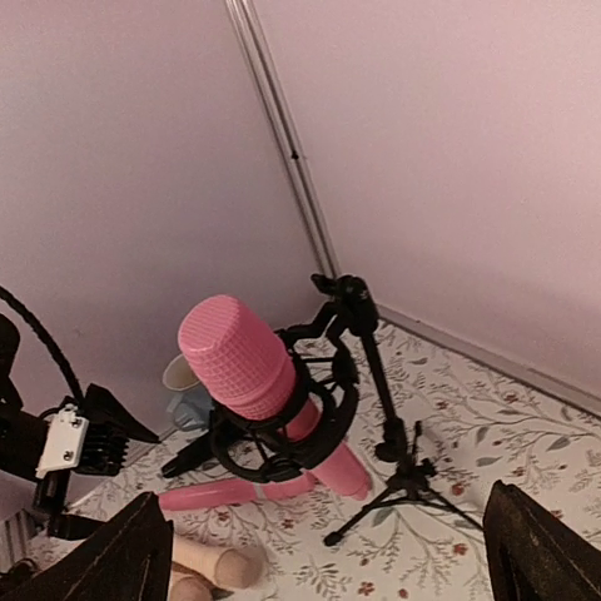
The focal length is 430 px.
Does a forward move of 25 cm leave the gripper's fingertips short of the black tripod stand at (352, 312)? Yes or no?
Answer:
no
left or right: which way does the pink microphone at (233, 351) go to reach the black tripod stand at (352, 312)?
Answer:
right
